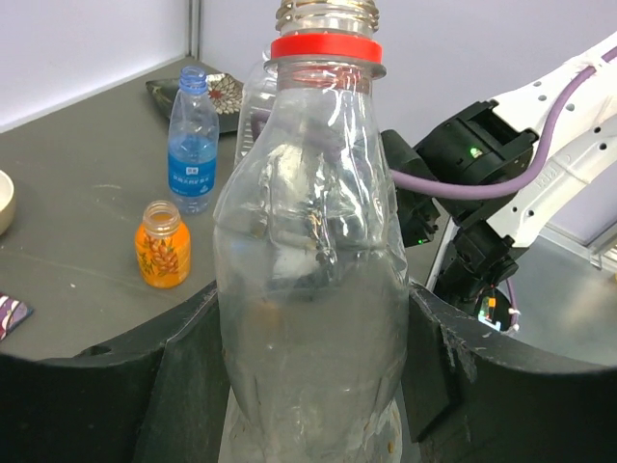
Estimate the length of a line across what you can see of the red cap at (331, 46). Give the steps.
Physical size ≈ 2.7 cm
Edge pixels: (272, 44), (382, 49)
Apparent size = √((382 - 272)² + (49 - 44)²) = 110 px
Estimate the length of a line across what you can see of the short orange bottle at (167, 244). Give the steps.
Physical size ≈ 6.2 cm
Edge pixels: (135, 244), (190, 244)
Apparent size = 190 - 135 = 55 px
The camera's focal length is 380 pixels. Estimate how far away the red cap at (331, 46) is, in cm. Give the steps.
Distance from the camera = focal length · physical size / apparent size = 380 · 2.7 / 110 = 9.3 cm
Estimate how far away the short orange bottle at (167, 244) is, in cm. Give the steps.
Distance from the camera = focal length · physical size / apparent size = 380 · 6.2 / 55 = 42.8 cm
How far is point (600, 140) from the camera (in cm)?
40.6
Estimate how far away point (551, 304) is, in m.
0.652
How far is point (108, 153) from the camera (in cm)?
62.4
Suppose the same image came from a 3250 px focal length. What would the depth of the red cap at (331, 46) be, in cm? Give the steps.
Distance from the camera = focal length · physical size / apparent size = 3250 · 2.7 / 110 = 79.8 cm
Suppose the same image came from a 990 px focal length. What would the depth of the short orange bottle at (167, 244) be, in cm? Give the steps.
Distance from the camera = focal length · physical size / apparent size = 990 · 6.2 / 55 = 111.6 cm
